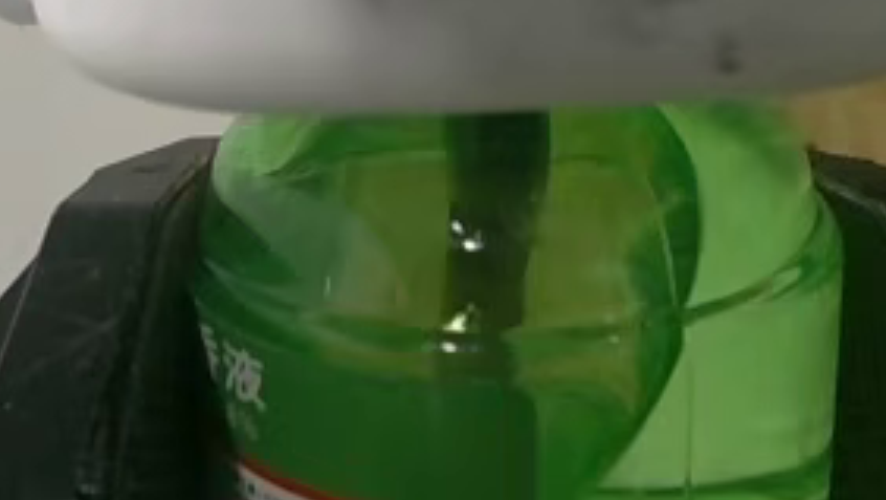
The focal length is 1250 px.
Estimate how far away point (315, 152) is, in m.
0.07
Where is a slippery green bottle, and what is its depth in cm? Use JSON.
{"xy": [526, 350], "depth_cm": 6.5}
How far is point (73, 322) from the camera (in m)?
0.07
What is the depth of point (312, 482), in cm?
6.9
